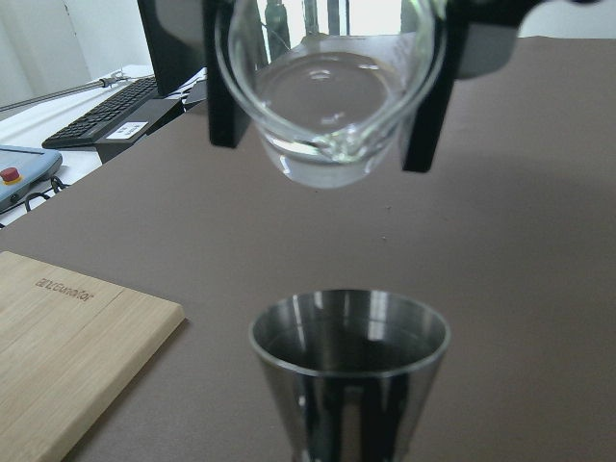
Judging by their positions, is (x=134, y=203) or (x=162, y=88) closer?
(x=134, y=203)

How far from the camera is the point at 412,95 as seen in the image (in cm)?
14.4

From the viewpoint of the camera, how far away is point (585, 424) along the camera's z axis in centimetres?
28.9

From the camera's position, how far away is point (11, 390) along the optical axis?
1.079ft

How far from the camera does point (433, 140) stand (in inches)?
6.57

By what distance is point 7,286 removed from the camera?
429mm

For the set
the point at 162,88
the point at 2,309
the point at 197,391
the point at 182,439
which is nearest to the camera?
the point at 182,439

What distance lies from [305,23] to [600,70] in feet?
2.953

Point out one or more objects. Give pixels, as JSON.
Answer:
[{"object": "clear glass", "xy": [333, 86]}]

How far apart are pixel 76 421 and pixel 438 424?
0.246m

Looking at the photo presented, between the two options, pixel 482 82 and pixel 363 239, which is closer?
pixel 363 239

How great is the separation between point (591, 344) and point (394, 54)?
30.7 cm

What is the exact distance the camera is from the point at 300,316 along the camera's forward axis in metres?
0.128

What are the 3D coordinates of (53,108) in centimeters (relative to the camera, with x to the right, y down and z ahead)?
(-68.7, -33.8, 120.3)

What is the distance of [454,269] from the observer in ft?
1.378

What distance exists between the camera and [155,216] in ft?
1.771

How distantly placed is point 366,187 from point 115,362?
13.52 inches

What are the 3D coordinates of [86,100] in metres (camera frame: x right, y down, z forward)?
(-0.613, -0.367, 1.233)
